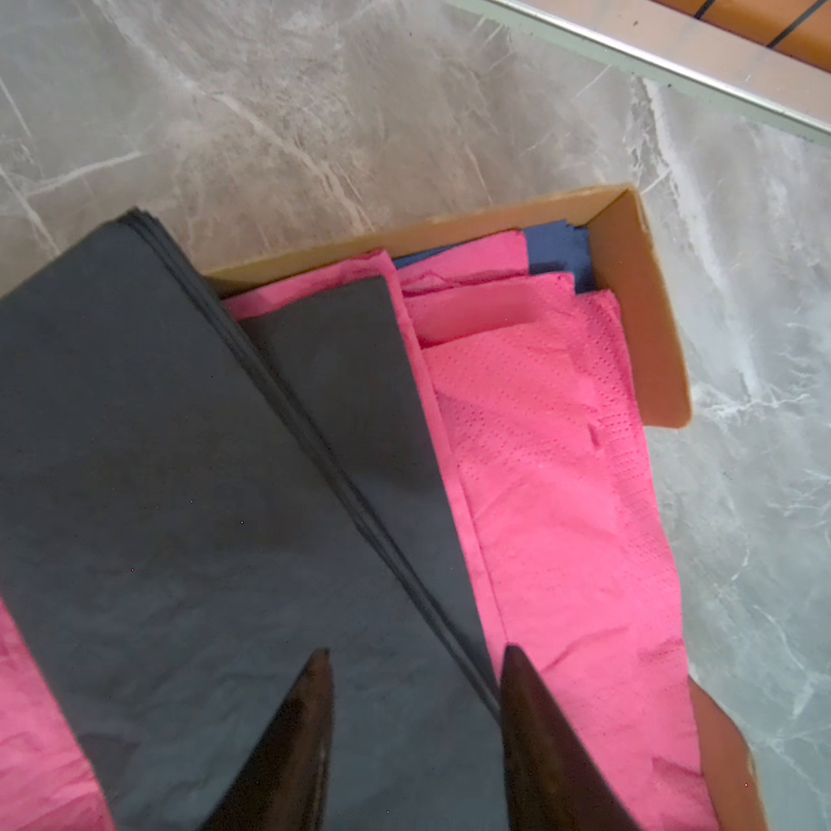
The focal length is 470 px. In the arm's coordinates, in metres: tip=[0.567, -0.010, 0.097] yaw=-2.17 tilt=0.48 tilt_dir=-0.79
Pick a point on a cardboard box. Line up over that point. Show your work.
Cardboard box: at (608, 209)
Going straight down, the gripper lands at: (408, 603)
Error right in the picture ≈ 0.053 m
Error up in the picture ≈ 0.100 m
Picture right, in the arm's axes = (cos(yaw), sin(yaw)) = (cos(-2.17), sin(-2.17)) = (-0.564, -0.826)
Picture up, in the arm's axes = (-sin(yaw), cos(yaw)) = (0.826, -0.564)
Move = error right × picture right + error up × picture up = 0.053 × (-0.564, -0.826) + 0.100 × (0.826, -0.564) = (0.053, -0.100) m
New position = tip + move = (0.567, -0.010) + (0.053, -0.100) = (0.620, -0.110) m
Distance to move = √(0.053² + (-0.100)²) = 0.113 m
Lined up before the move (within 0.02 m)? 0.113 ≥ 0.02, so no
